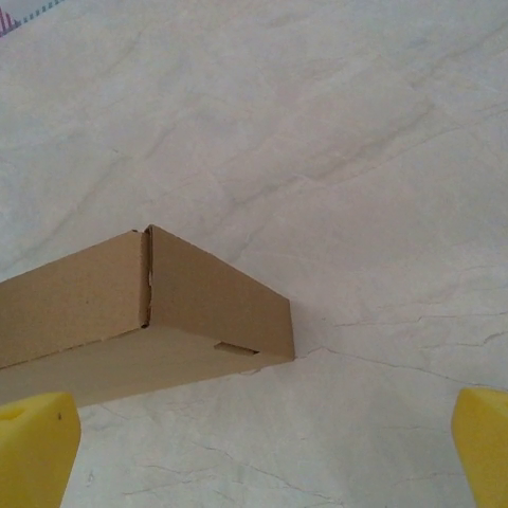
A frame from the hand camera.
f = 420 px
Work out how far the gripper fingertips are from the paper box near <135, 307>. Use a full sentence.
The straight-line distance between the gripper tips and the paper box near <135, 307> is 0.074 meters.

